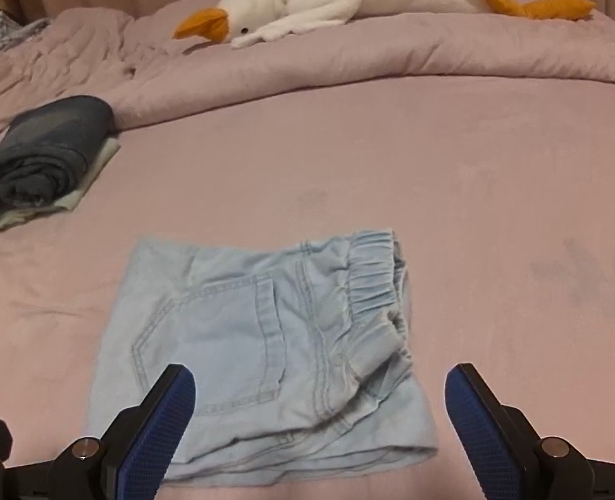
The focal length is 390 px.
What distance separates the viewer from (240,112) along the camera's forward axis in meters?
0.609

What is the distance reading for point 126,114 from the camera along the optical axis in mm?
635

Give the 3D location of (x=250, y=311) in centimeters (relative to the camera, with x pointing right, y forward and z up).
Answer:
(-4.1, 27.7, -4.4)

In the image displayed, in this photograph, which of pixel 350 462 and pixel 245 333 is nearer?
pixel 350 462

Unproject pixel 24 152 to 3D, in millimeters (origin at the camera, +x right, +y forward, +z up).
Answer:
(-431, 468, 151)

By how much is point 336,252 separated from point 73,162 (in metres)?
0.450

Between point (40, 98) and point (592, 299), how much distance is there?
1119 mm

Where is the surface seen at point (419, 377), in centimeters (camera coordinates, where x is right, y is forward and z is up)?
(7.4, 24.3, -8.5)

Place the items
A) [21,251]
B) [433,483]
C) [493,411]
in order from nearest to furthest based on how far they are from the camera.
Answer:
[493,411]
[433,483]
[21,251]

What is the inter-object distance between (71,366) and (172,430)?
28.4 centimetres

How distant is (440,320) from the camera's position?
10.73 inches

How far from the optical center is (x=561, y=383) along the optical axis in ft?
0.702

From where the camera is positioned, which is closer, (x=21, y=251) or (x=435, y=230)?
(x=435, y=230)

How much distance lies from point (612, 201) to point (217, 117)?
582mm

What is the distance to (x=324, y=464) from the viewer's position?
0.690 feet

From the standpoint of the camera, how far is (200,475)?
21.8 centimetres

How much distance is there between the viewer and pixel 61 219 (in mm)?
497

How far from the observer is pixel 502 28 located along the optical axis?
1.877 feet

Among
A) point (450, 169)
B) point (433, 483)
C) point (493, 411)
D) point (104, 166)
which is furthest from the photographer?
point (104, 166)

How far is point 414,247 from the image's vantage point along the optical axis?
1.086 ft

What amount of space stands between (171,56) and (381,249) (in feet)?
2.578

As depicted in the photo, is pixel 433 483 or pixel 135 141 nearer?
pixel 433 483

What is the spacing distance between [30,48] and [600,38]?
1.438 meters
